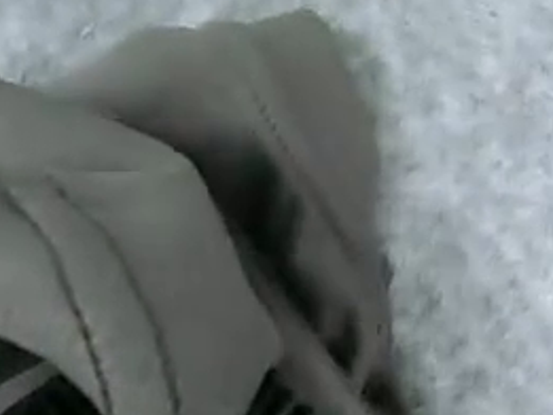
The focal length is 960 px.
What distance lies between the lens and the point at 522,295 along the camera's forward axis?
22.3 centimetres

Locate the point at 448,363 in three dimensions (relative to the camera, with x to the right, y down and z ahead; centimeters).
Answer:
(3.9, 3.5, 22.0)

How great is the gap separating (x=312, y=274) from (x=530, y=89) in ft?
0.25

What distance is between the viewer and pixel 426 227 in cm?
22.2

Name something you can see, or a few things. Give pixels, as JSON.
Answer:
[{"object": "olive shirt", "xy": [54, 223]}]

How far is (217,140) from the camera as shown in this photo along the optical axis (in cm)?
17.9

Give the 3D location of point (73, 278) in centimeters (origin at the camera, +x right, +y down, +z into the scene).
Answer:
(-2.3, 0.8, 10.8)

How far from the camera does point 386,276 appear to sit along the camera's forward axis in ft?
0.71

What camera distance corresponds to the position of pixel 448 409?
0.722 feet

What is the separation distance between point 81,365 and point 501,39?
0.15 meters

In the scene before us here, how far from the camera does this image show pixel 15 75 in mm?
213

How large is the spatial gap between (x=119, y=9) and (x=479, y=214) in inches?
3.71

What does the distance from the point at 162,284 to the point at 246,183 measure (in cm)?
6.9

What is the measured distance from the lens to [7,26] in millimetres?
214

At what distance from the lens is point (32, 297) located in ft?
0.35
